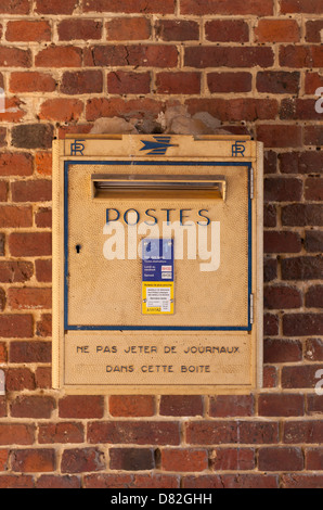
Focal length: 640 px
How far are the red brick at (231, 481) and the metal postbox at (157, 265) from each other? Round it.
2 ft.
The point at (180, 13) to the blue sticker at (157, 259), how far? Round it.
2 ft.
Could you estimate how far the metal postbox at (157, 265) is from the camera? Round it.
5 ft.
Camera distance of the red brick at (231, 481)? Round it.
5 ft.
